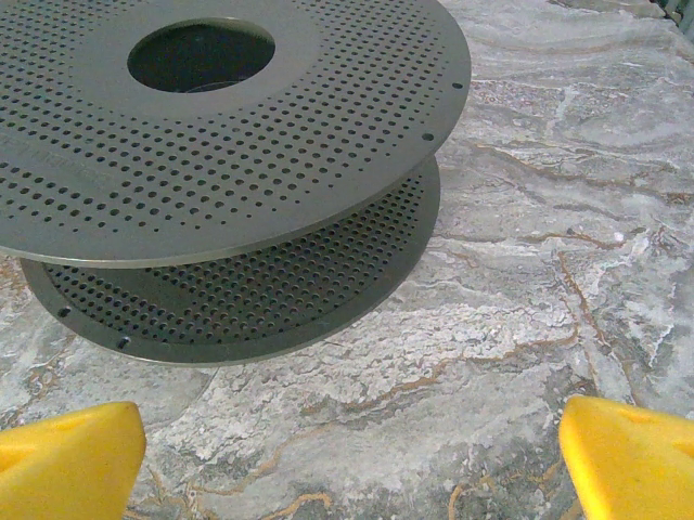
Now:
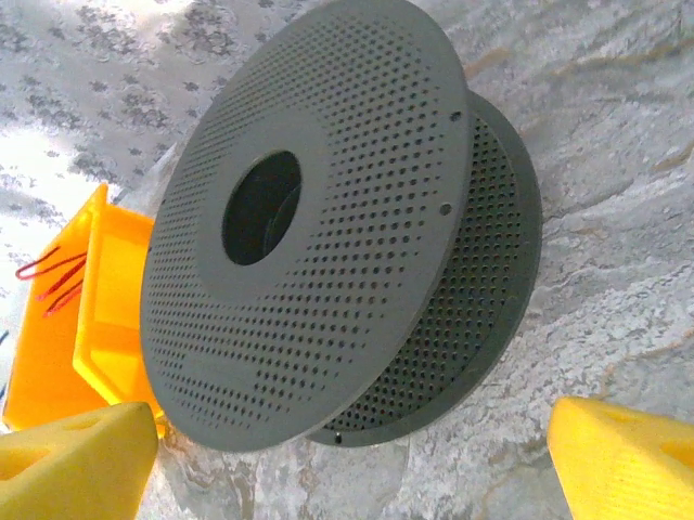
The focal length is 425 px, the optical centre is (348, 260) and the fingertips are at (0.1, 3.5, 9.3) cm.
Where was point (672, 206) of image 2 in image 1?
[525, 266]
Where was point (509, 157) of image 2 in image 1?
[424, 178]
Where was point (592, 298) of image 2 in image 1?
[449, 305]
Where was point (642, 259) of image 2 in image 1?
[494, 292]
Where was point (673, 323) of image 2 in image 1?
[501, 343]
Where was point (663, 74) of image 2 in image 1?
[543, 186]
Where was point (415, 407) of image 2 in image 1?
[243, 338]
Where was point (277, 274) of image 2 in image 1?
[185, 113]
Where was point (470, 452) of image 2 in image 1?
[284, 398]
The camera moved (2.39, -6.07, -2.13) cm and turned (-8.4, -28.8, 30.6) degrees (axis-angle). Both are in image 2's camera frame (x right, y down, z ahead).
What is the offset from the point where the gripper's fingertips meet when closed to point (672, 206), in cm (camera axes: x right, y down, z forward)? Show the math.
Match in image 1: (525, 266)
Lens distortion: small
Corrected for the turn = (525, 266) rotated by (8.4, 28.8, -30.6) degrees = (820, -20)
Parallax in y = -20 - 206 = -226 px
Pixels from centre = -20 - 260 = -280 px
Depth = (focal length * move down - pixels from centre * move ahead) / parallax = (425 * (-6.07) - (-280) * (-2.13)) / (-226) = (-2579.75 - 596.4) / (-226) = -3176.15 / (-226) = 14.1 cm
Right of the camera: about 10.9 cm
Down from the camera: about -1.8 cm
Offset = (right, down, depth) - fingertips = (10.9, -1.8, 14.1) - (0.1, 3.5, 9.3) = (10.8, -5.3, 4.8) cm
Between the fingers? no
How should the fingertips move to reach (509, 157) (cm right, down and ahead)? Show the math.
Match in image 1: (424, 178)
Lens distortion: small
Corrected for the turn = (424, 178) rotated by (8.4, 28.8, -30.6) degrees = (594, -16)
Parallax in y = -16 - 157 = -173 px
Pixels from centre = -16 - 260 = -276 px
Depth = (focal length * move down - pixels from centre * move ahead) / parallax = (425 * (-6.07) - (-276) * (-2.13)) / (-173) = (-2579.75 - 587.88) / (-173) = -3167.63 / (-173) = 18.3 cm
Right of the camera = (x - centre x) * depth / focal length = (509 - 348) * 18.3 / 425 = 6.9 cm
Down from the camera = (y - centre y) * depth / focal length = (157 - 260) * 18.3 / 425 = -4.4 cm
Offset = (right, down, depth) - fingertips = (6.9, -4.4, 18.3) - (0.1, 3.5, 9.3) = (6.8, -7.9, 9.0) cm
Between the fingers? no
